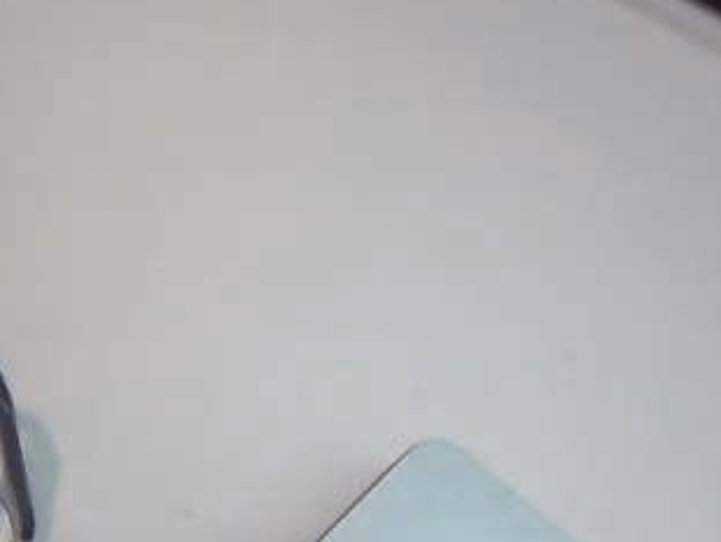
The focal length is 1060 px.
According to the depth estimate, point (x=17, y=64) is 373 millimeters from the camera.
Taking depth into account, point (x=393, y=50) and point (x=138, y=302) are 138 millimeters apart.
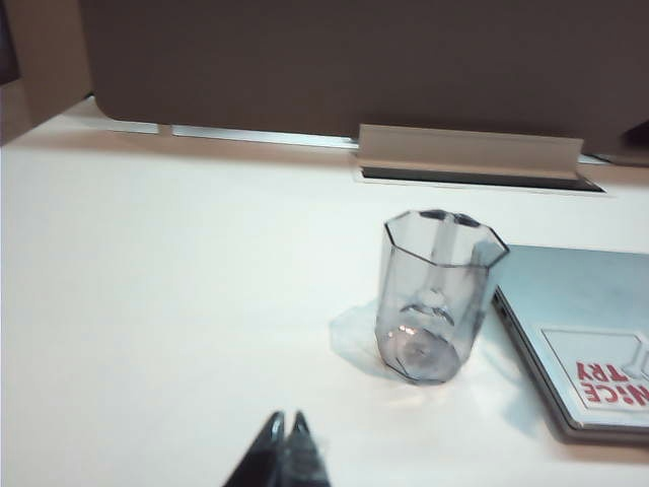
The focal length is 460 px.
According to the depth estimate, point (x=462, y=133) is 739 millimeters from the camera.
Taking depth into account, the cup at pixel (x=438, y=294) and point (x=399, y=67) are 520 millimeters apart.
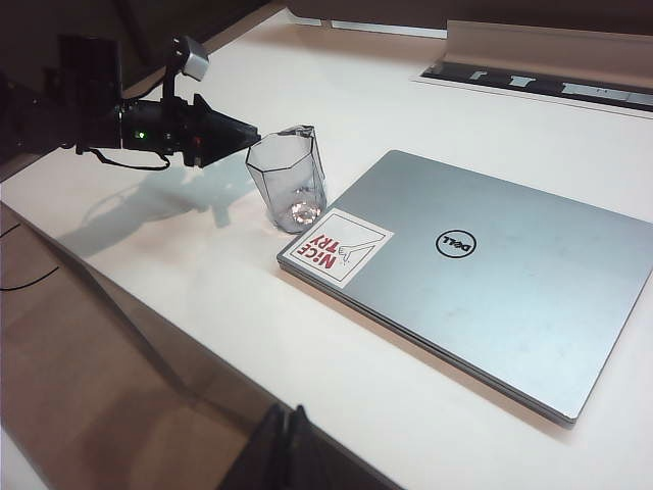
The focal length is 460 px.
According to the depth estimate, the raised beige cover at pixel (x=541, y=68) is 728 millimeters from the camera.
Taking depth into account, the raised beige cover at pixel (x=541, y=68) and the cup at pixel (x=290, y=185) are 475 millimeters apart.
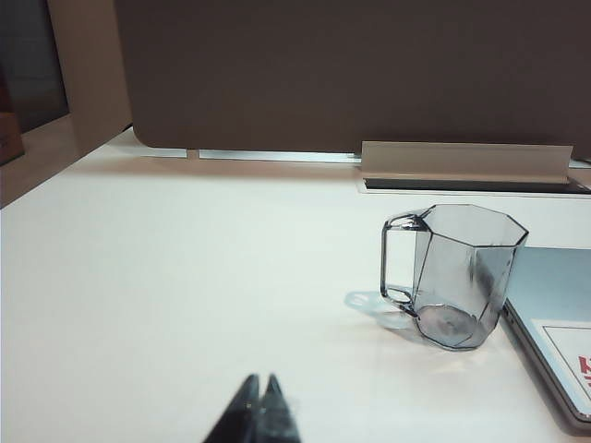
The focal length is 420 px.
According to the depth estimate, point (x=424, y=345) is 353 millimeters from the camera.
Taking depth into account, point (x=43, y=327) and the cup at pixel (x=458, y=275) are 347 millimeters apart.
